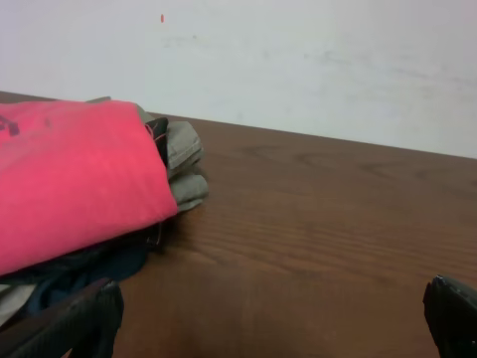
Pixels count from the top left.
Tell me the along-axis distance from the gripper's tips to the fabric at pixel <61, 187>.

That'd be 0.111 meters.

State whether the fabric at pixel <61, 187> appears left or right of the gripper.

Confirmed: left.

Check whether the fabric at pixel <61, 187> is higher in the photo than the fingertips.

Yes.

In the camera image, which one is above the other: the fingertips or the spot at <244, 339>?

In the camera image, the fingertips are above the spot at <244, 339>.

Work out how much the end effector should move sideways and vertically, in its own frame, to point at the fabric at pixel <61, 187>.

It's 0.137 meters left and 0.023 meters down.

